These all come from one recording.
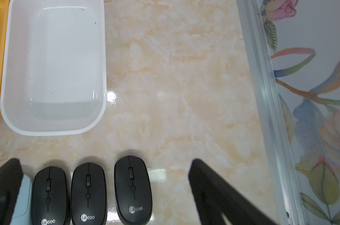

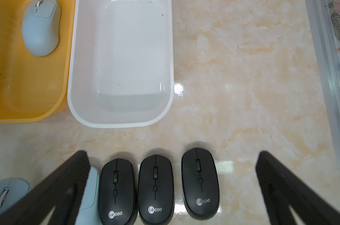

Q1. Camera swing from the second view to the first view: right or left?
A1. right

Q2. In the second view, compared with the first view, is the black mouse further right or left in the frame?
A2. right

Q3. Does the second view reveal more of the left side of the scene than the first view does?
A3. yes

